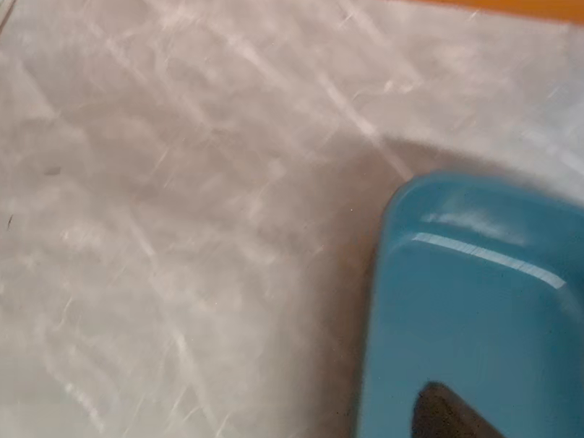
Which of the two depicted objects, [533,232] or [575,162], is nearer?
[533,232]

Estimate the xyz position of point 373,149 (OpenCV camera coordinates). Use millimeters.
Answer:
(61, -54, 408)

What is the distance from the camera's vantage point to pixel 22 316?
0.305 metres

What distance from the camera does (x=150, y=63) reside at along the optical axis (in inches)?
15.84

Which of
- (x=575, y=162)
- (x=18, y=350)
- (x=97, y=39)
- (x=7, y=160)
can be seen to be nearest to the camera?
(x=18, y=350)

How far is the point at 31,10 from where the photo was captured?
401 millimetres

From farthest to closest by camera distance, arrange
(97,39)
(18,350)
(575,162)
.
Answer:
1. (575,162)
2. (97,39)
3. (18,350)

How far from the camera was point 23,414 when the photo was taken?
28.6cm

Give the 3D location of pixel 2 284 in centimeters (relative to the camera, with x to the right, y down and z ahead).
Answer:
(-19.7, 4.4, 30.9)

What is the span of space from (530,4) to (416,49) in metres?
0.133

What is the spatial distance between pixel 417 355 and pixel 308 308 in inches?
2.75

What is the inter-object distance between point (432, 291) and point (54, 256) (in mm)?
259

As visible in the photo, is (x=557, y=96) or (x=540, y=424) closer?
(x=540, y=424)

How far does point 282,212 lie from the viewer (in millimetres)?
371

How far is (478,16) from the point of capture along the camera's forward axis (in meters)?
0.490

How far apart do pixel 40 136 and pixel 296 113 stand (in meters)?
0.211

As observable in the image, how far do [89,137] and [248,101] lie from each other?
0.443ft

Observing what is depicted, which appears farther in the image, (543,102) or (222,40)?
(543,102)

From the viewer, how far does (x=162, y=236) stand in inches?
13.61

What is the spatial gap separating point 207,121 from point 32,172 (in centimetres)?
14.5

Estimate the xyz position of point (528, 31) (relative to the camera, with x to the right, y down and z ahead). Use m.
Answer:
(0.213, -0.166, 0.491)

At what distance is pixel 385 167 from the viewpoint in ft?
1.324

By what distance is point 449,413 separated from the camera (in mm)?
98
